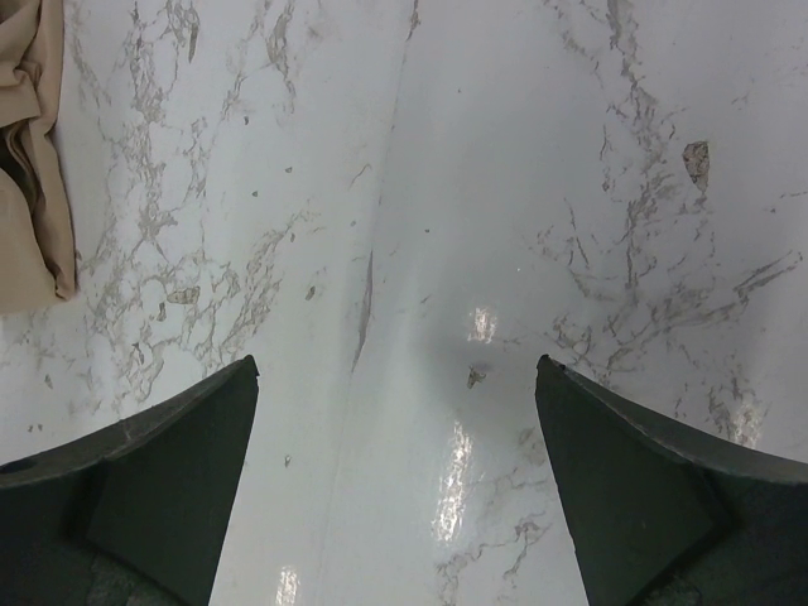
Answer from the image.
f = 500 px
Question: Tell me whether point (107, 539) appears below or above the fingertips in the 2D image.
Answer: Point (107, 539) appears below the fingertips in the 2D image.

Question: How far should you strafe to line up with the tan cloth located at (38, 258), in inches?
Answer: Probably 9 in to the left.

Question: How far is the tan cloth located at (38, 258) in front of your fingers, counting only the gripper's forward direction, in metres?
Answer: Roughly 0.14 m ahead of the tips.

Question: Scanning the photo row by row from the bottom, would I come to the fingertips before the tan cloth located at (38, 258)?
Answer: Yes.

